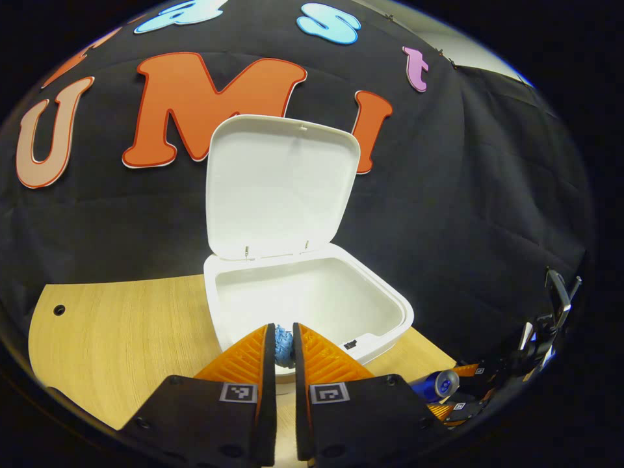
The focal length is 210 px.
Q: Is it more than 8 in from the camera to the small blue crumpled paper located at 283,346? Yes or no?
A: no
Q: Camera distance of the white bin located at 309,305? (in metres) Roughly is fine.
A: 0.38 m
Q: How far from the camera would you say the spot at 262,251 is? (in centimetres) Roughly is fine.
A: 28 cm
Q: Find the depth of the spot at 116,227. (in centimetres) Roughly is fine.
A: 33 cm
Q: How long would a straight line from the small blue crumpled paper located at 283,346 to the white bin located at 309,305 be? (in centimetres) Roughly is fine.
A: 27 cm
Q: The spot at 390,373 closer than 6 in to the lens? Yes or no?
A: no
